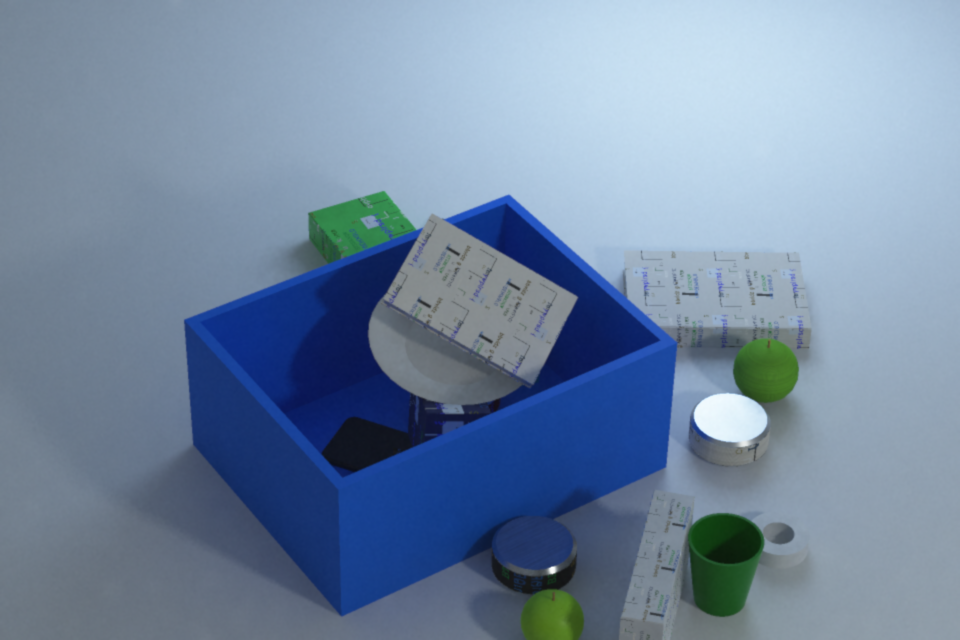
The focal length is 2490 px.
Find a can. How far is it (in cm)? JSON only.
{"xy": [533, 554], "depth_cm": 246.2}
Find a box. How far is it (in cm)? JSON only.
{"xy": [658, 569], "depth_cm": 236.6}
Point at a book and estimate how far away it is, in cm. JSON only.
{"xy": [720, 296], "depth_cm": 279.6}
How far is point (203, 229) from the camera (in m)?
2.92
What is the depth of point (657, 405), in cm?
254.8
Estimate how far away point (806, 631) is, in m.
2.44
